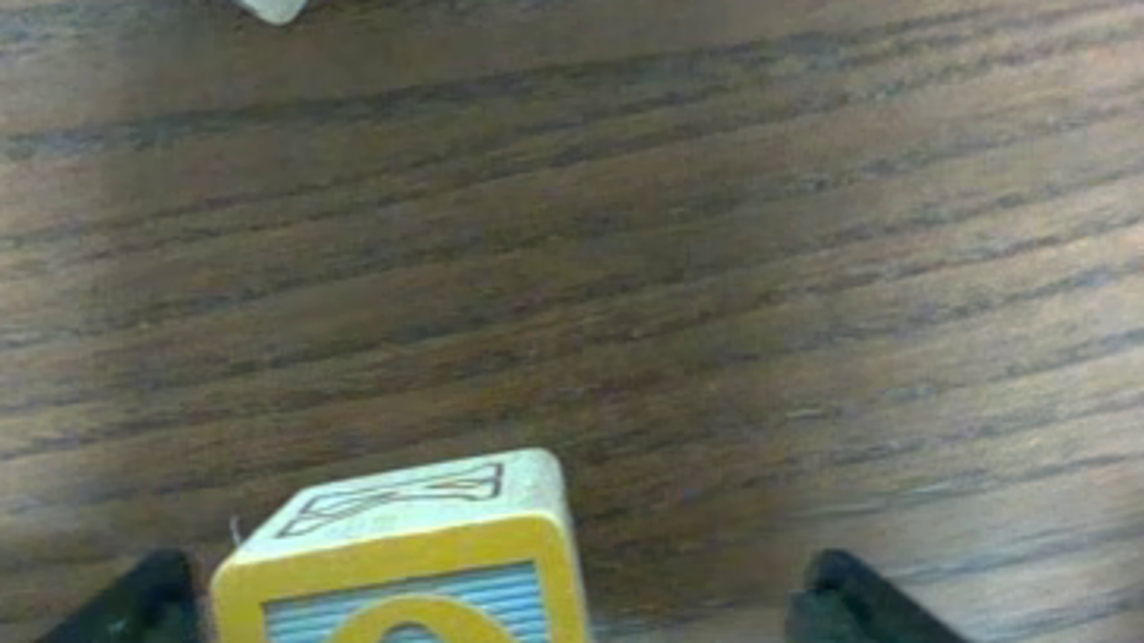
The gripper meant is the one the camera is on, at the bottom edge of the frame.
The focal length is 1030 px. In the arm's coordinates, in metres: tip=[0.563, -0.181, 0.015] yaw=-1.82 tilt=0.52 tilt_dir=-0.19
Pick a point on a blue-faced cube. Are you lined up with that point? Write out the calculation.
Blue-faced cube: pixel (401, 606)
Going straight down, the gripper lands at: (479, 613)
Gap right in the image: about -0.005 m
Gap up in the image: about 0.005 m
Image right, in the arm's axes = (cos(yaw), sin(yaw)) = (cos(-1.82), sin(-1.82)) = (-0.247, -0.969)
Image up, in the arm's axes = (-sin(yaw), cos(yaw)) = (0.969, -0.247)
Move = gap right * image right + gap up * image up = -0.005 * (-0.247, -0.969) + 0.005 * (0.969, -0.247) = (0.006, 0.004) m
Goal = tip + move = (0.563, -0.181) + (0.006, 0.004) = (0.569, -0.177) m
Distance to move = sqrt(0.006^2 + 0.004^2) = 0.007 m
Lined up (within 0.02 m)? 0.007 < 0.02, so yes
